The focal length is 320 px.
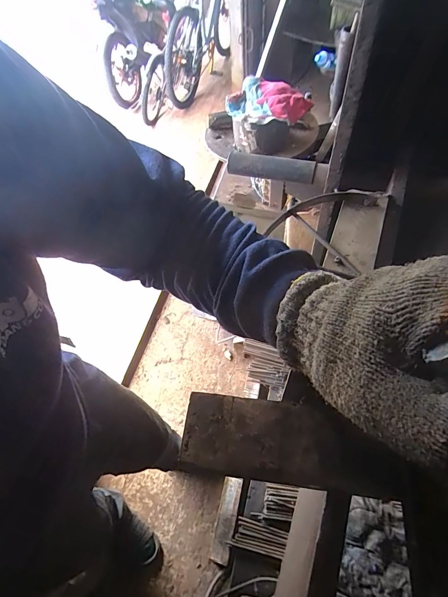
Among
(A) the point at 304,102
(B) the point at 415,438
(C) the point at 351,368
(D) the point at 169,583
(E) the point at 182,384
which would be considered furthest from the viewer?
(E) the point at 182,384

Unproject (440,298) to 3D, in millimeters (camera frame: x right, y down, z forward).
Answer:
(87, 0, 128)

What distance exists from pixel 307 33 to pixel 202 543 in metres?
2.45

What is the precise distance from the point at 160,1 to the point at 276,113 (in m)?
2.22

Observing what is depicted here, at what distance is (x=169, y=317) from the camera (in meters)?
1.47

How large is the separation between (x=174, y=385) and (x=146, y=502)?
401 mm

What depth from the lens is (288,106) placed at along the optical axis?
23.07 inches

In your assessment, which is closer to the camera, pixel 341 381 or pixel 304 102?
pixel 341 381

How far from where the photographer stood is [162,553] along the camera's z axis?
100.2 cm

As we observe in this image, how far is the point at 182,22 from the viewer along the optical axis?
7.102 feet

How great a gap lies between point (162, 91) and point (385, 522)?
2.84m

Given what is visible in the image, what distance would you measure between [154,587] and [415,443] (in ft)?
3.90

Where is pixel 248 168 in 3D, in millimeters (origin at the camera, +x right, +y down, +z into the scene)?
(39, -207, 510)

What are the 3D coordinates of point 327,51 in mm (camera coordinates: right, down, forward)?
(575, -1380, 1780)

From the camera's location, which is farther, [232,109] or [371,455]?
[232,109]

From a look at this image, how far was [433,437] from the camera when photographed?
12.0 cm

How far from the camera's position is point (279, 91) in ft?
1.93

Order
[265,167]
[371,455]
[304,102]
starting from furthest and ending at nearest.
[304,102]
[265,167]
[371,455]

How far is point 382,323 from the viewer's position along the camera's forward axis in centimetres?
14.3

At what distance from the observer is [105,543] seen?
92.6 cm

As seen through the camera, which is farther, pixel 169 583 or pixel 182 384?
pixel 182 384

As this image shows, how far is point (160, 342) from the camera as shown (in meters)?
1.40

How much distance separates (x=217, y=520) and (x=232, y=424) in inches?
38.46
